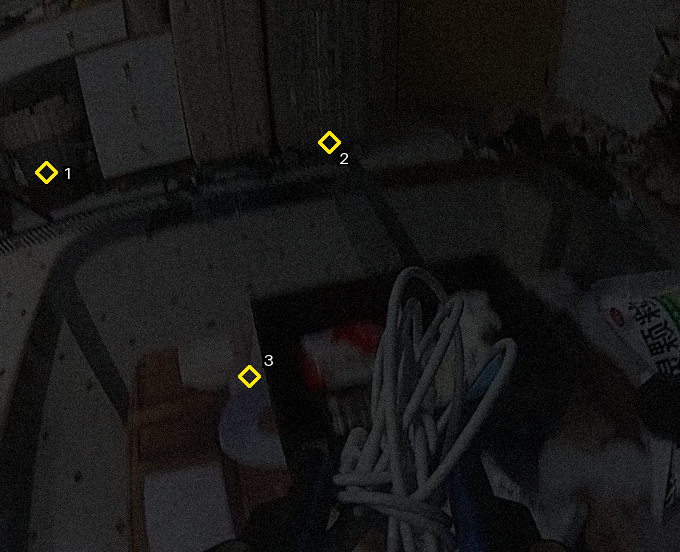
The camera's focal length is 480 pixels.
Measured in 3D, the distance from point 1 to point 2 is 109.0 centimeters.
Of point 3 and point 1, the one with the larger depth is point 1.
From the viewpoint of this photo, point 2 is 168.8 centimeters away.
